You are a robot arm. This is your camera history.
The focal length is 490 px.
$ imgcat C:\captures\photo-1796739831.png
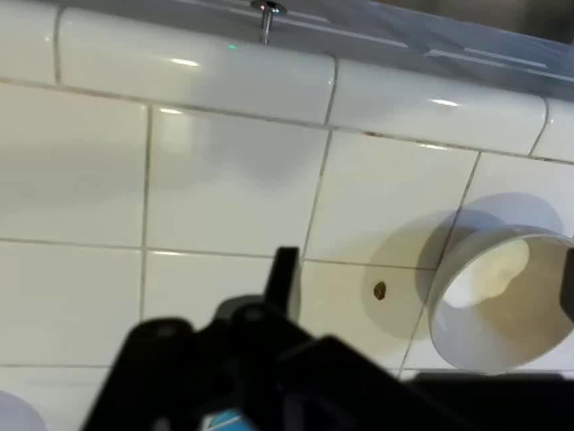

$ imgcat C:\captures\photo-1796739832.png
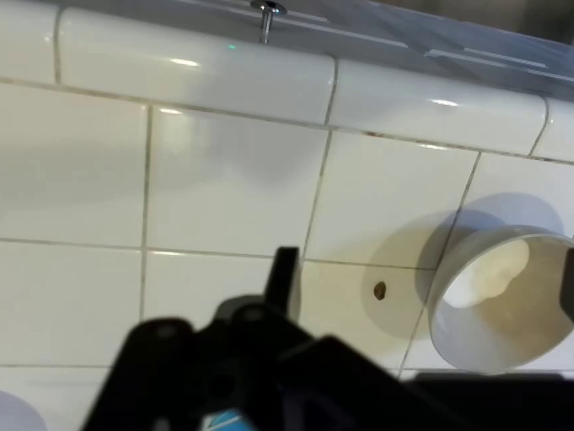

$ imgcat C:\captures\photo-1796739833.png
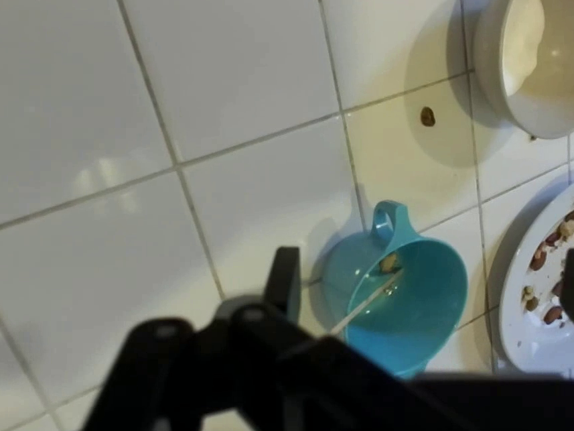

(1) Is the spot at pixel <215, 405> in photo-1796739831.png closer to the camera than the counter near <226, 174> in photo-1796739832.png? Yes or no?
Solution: yes
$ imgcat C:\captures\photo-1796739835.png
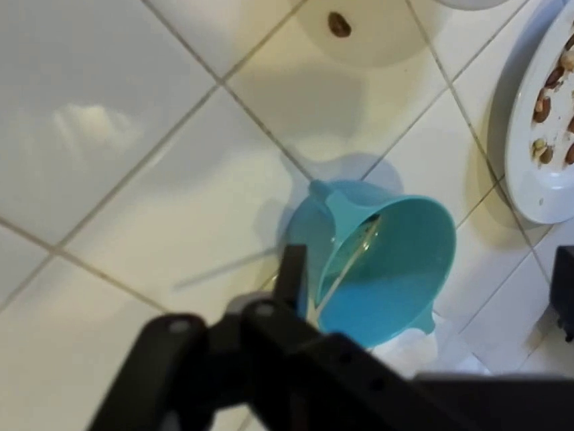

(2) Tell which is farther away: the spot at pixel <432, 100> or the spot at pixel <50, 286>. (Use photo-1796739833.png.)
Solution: the spot at pixel <432, 100>
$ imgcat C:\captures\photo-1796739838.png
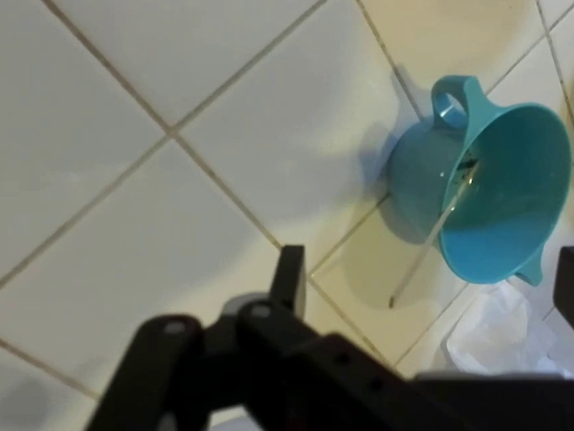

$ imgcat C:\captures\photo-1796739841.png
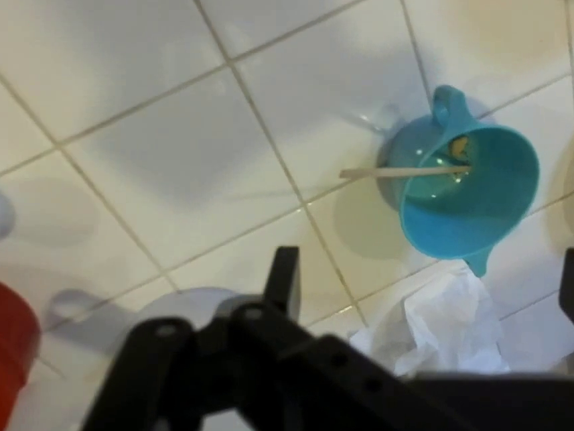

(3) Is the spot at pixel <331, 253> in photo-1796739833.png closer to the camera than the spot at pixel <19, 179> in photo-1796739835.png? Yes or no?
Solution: no
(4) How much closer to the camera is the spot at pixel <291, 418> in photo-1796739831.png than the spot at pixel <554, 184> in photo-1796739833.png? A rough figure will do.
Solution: 332 millimetres
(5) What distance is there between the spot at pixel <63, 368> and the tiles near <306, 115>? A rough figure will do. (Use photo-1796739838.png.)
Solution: about 162 millimetres
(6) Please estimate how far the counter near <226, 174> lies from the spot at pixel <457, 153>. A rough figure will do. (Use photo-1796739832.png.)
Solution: about 160 millimetres
